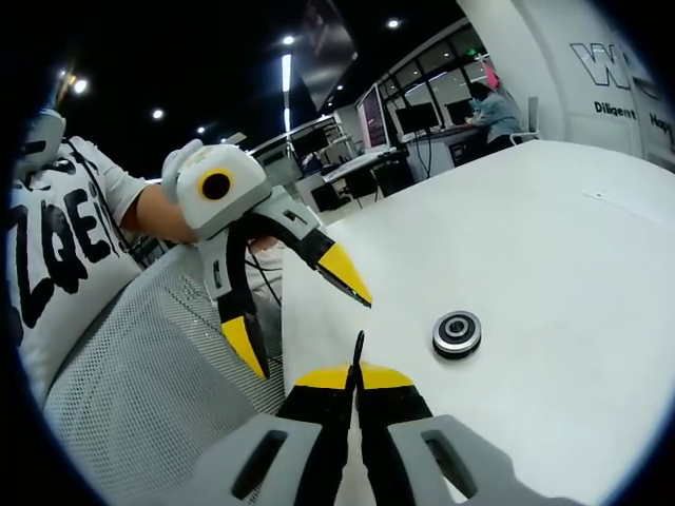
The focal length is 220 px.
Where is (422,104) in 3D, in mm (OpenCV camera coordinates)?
(914, -1861, 2136)

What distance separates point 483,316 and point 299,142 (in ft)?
12.223

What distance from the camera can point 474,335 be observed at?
0.144m

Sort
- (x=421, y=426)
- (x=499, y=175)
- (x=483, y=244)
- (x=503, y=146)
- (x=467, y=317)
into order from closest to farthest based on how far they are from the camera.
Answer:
(x=421, y=426), (x=467, y=317), (x=483, y=244), (x=499, y=175), (x=503, y=146)

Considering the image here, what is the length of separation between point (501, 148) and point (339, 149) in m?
3.117

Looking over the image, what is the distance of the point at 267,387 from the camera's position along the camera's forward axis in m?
0.206

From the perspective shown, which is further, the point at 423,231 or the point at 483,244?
the point at 423,231

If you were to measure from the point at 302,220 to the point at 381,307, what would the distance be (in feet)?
0.446

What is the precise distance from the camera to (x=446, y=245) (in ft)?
0.965

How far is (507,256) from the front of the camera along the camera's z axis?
0.217m

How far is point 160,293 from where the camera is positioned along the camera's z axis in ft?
0.634

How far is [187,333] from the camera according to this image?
190mm

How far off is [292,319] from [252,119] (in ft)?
15.215

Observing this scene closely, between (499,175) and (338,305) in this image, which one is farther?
(499,175)

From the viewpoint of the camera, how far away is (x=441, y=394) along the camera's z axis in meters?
0.132

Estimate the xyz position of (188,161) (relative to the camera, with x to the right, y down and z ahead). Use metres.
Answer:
(-0.130, -0.078, 0.136)

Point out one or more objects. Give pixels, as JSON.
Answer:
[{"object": "ring", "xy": [360, 347]}]

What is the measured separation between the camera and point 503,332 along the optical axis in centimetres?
14.8
